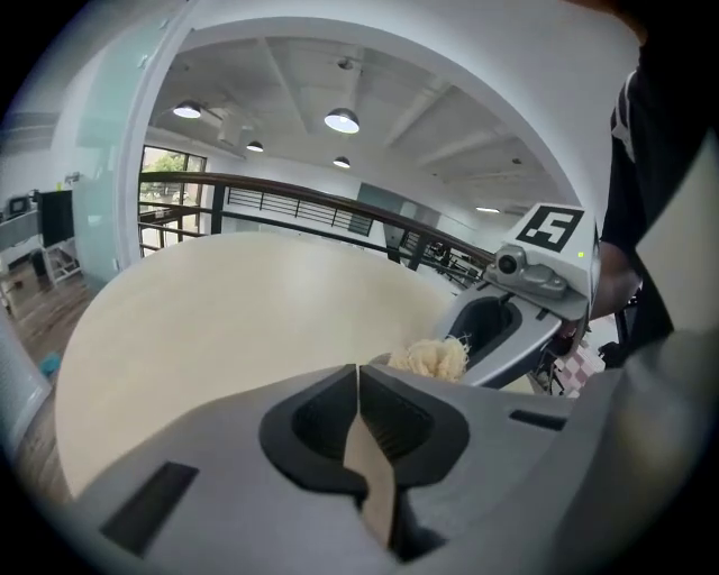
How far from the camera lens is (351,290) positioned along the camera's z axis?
1.372ft

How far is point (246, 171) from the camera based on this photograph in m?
4.869

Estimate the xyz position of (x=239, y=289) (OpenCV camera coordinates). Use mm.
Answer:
(-226, 13, 286)

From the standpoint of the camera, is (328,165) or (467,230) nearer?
(328,165)

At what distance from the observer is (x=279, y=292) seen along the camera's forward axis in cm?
31.9

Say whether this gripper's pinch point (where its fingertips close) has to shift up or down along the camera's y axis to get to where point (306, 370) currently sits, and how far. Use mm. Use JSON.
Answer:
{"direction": "down", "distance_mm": 54}

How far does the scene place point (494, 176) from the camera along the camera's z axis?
11.795 feet

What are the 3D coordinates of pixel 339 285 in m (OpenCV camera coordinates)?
(-0.044, 0.008, 0.421)

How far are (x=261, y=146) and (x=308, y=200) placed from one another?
5457mm

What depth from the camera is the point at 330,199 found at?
88.6cm

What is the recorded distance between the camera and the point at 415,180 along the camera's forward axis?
566.4 centimetres

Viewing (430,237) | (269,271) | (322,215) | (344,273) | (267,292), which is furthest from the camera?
(322,215)

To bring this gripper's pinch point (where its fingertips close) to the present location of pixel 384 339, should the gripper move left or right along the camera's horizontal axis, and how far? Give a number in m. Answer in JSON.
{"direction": "right", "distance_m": 0.040}

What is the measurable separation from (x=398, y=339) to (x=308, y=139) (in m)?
6.685

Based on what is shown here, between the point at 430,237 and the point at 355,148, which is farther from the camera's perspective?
the point at 355,148

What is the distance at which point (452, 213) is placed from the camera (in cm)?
643.0

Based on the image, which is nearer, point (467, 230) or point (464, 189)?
point (464, 189)

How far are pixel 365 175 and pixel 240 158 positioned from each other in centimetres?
465.2

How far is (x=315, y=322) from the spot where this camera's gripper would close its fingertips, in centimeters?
18.2

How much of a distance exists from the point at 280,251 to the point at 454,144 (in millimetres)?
5283

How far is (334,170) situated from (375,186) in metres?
1.623

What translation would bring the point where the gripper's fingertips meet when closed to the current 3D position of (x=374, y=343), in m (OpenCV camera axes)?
(0.020, 0.047, 0.159)

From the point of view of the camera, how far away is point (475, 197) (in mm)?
5664

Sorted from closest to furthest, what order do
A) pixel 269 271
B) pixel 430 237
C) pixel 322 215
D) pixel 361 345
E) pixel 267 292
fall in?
pixel 361 345, pixel 267 292, pixel 269 271, pixel 430 237, pixel 322 215

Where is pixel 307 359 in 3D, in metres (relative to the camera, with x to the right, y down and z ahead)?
(-0.065, 0.100, 0.202)

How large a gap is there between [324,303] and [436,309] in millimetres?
327

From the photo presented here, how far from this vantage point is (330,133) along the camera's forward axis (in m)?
4.458
